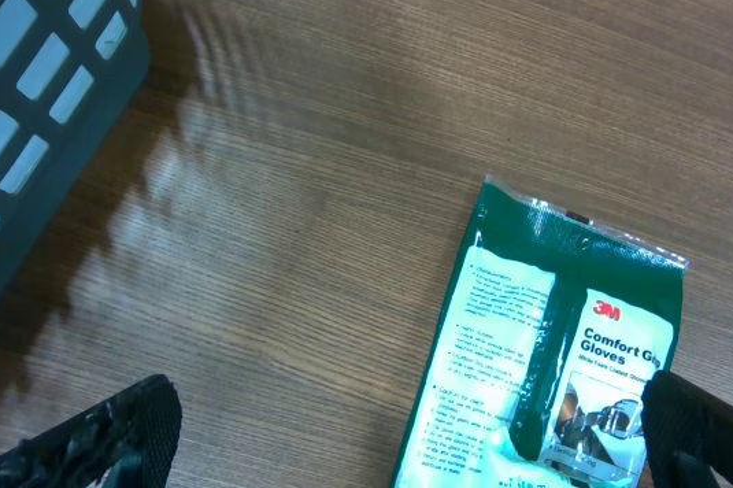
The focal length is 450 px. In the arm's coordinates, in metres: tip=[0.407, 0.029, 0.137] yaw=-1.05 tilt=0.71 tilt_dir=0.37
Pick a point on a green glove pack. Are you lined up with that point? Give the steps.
Green glove pack: at (558, 329)
Going straight down, the gripper lands at: (375, 370)
Gap right in the picture ≈ 0.097 m
Gap up in the picture ≈ 0.023 m
Picture right, in the arm's axes = (cos(yaw), sin(yaw)) = (cos(-1.05), sin(-1.05)) = (0.498, -0.867)
Picture up, in the arm's axes = (-sin(yaw), cos(yaw)) = (0.867, 0.498)
Move = gap right × picture right + gap up × picture up = 0.097 × (0.498, -0.867) + 0.023 × (0.867, 0.498) = (0.068, -0.073) m
New position = tip + move = (0.407, 0.029) + (0.068, -0.073) = (0.475, -0.044) m
Length of the move = √(0.068² + (-0.073)²) = 0.100 m
Lined up (within 0.02 m)? 0.100 ≥ 0.02, so no
